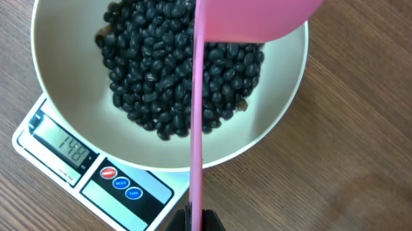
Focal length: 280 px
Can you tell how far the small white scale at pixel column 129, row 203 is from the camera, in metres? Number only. 0.245
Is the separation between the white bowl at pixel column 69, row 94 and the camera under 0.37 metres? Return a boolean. True
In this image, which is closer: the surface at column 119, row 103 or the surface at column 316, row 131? surface at column 119, row 103
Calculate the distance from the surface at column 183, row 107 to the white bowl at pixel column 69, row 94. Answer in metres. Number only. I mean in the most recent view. 0.081
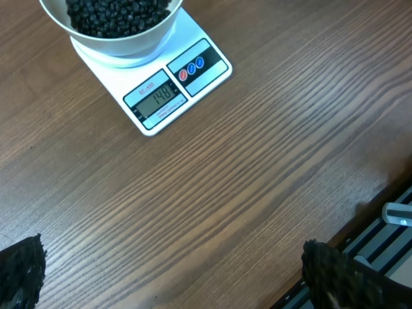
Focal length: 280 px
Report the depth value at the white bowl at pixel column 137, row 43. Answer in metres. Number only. 0.299
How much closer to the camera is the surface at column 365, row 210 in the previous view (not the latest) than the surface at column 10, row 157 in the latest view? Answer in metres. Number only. 0.063
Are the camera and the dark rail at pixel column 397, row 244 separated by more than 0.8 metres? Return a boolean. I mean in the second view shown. False
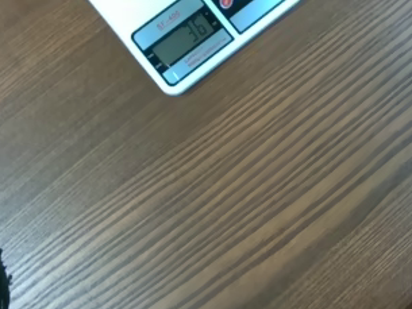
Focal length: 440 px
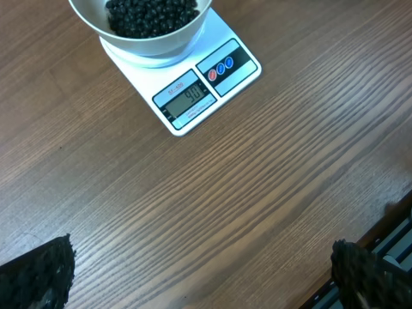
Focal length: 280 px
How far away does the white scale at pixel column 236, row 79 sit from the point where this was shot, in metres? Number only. 0.371
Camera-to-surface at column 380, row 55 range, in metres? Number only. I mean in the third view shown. 0.374
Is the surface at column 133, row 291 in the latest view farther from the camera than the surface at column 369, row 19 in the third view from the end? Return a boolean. False
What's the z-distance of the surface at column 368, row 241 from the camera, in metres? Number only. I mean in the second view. 0.372
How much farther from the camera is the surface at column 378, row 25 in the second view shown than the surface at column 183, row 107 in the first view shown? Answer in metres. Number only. 0.221
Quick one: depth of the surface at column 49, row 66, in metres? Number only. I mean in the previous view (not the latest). 0.375
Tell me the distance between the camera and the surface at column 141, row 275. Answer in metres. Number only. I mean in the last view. 0.343
